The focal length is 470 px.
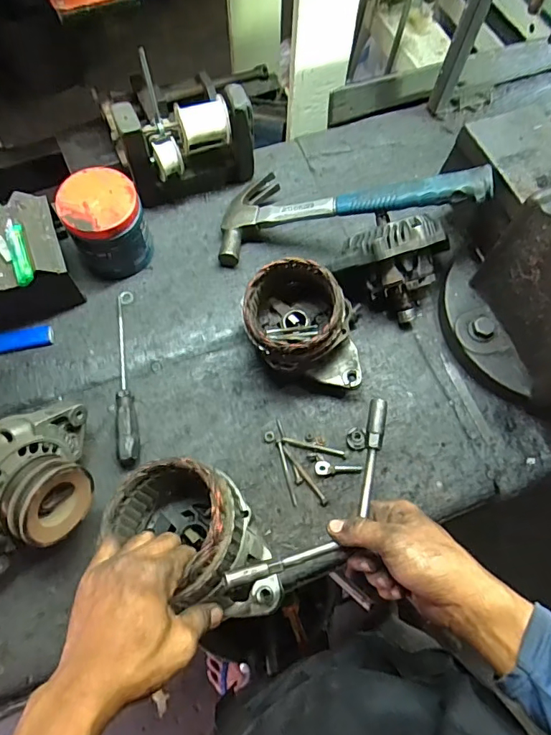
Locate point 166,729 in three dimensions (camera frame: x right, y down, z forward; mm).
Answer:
(-268, 886, 1152)

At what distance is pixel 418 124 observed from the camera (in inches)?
30.33

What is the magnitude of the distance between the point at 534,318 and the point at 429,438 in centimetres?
17.9

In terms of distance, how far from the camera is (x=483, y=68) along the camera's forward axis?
79.4 cm

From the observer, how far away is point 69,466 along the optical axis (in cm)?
44.6

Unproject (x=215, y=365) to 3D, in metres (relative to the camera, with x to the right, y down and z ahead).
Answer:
(-0.075, -0.002, 0.592)

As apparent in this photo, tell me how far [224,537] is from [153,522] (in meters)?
0.124

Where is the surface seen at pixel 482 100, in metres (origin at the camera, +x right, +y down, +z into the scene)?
(0.350, -0.451, 0.796)

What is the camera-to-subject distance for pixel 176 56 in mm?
2280

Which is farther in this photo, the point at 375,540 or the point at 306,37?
the point at 306,37

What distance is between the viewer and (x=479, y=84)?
0.800 meters

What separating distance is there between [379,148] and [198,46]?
2.002 meters

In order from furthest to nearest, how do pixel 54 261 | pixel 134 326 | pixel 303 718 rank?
pixel 134 326, pixel 54 261, pixel 303 718

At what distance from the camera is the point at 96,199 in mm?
549

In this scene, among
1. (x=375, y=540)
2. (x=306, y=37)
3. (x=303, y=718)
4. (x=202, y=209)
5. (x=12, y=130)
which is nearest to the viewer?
(x=303, y=718)

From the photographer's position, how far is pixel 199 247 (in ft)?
2.162

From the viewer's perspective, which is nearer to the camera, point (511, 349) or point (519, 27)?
point (511, 349)

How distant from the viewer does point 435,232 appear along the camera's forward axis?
0.556 metres

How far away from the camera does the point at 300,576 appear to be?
0.505m

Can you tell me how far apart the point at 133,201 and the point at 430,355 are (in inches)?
16.19

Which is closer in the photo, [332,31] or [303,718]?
[303,718]

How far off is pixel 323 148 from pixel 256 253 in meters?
0.225

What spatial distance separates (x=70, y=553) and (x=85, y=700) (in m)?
0.234
